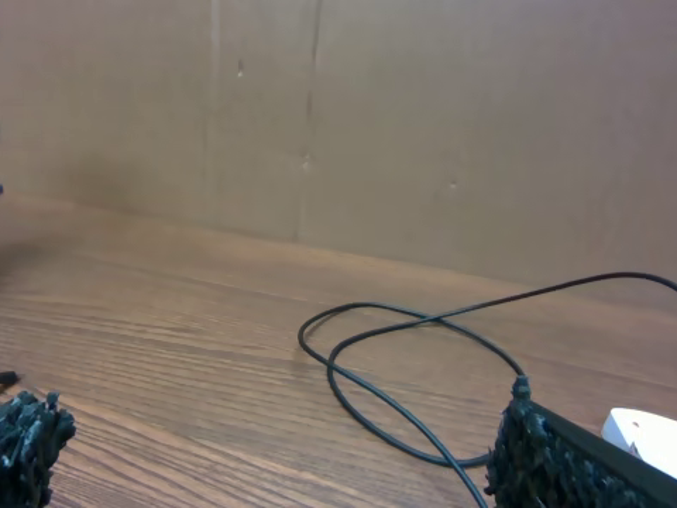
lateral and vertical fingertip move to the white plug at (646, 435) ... Right: 26 cm / down: 18 cm.
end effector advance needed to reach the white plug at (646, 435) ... 17 cm.
